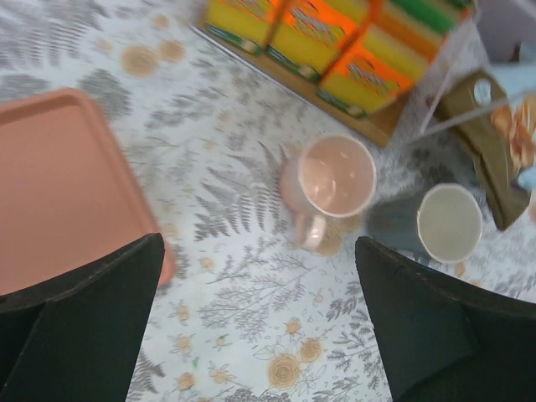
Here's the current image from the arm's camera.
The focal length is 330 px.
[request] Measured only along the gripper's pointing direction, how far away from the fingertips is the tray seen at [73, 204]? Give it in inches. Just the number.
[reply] 5.3
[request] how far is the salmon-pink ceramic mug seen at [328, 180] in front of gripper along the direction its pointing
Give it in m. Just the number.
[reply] 0.211
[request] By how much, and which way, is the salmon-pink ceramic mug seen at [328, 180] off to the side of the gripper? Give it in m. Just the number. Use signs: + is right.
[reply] 0.086
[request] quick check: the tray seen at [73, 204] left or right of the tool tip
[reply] left
